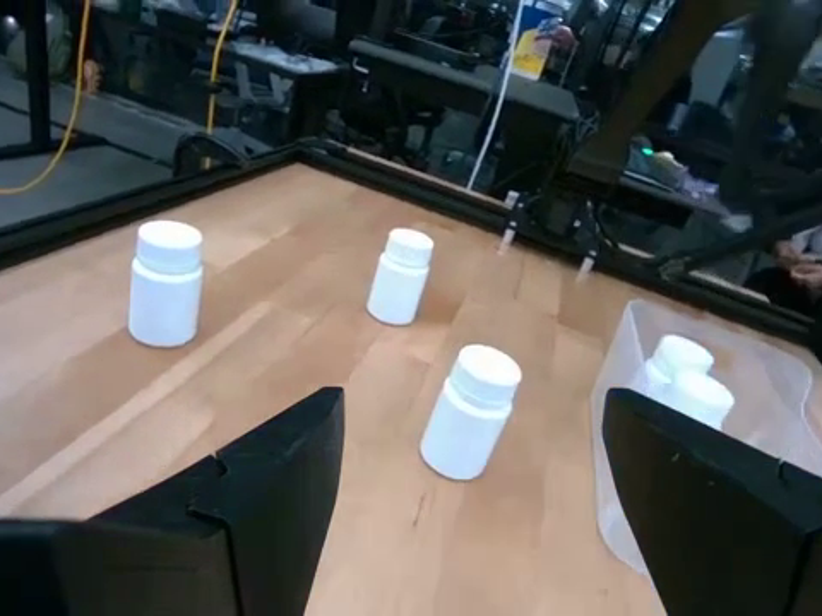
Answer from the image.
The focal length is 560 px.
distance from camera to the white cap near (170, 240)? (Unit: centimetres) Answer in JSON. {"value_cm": 32.6}
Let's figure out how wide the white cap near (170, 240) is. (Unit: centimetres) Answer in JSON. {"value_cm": 3.4}
